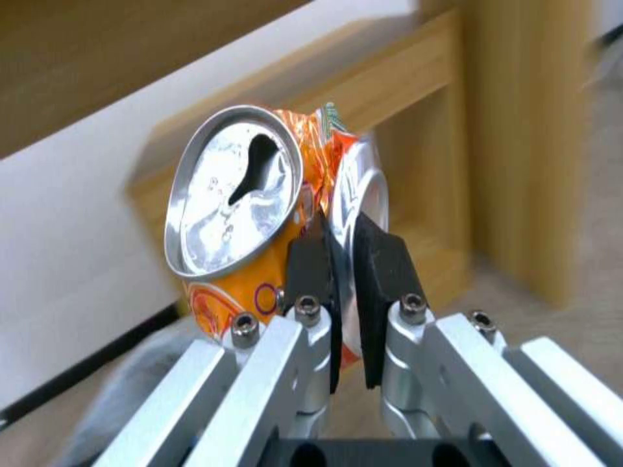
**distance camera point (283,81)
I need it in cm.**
62.2

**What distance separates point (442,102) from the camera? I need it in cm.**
61.8

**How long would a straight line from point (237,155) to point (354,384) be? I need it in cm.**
61.8

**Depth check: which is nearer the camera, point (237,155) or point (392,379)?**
point (392,379)

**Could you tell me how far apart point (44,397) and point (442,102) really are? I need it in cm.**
129.3

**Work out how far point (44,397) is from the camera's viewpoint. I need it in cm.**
97.1

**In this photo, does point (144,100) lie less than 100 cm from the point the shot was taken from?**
Yes.

